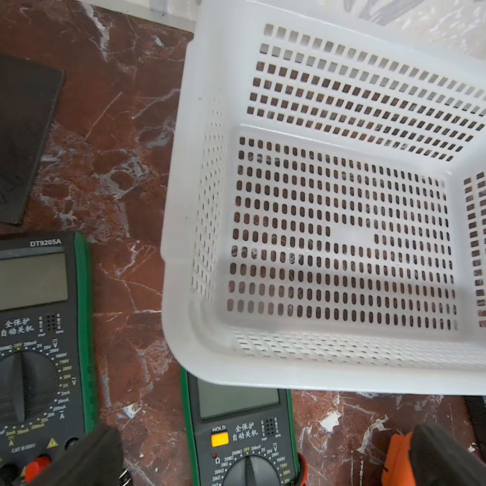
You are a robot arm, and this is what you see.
Prompt: What lateral offset do the fingertips have to make up to be aligned with the white perforated basket at (382, 255)? Roughly is fine.
Response: Approximately 125 millimeters to the right.

Prompt: does the gripper need to shift right to line up with the green-edged black multimeter at (19, 284)
Write 1 for yes and 0 for no.
Response: 0

Prompt: How far must the end effector move forward until its tips are level with the white perforated basket at (382, 255)? Roughly is fine.
Response: 230 millimeters ahead.

